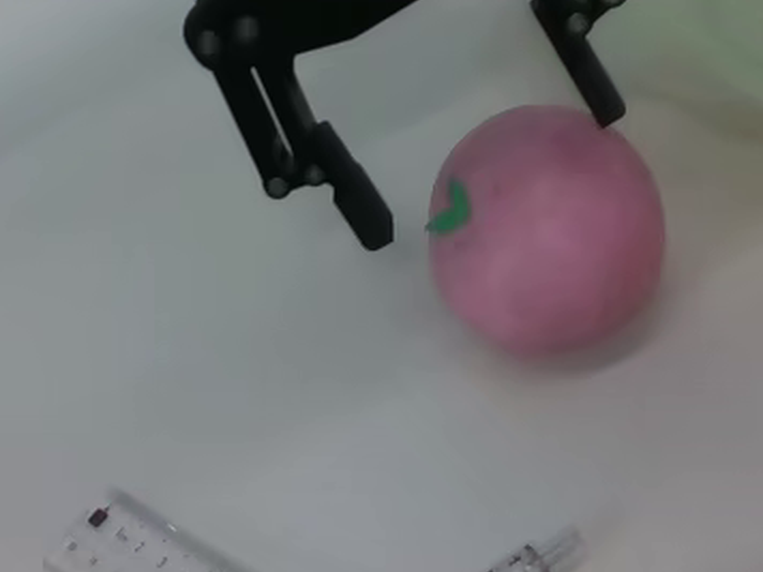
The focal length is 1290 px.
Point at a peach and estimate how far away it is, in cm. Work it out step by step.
Location: (554, 234)
Edge pixels: (546, 106), (546, 358)
Size in pixels = 358 - 106 = 252 px
Physical size ≈ 6.8 cm
Distance from the camera = focal length × physical size / size in pixels = 1290 × 6.8 / 252 = 34.8 cm
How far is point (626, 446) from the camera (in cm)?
33.9
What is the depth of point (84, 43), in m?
0.541
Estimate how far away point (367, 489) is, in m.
0.354
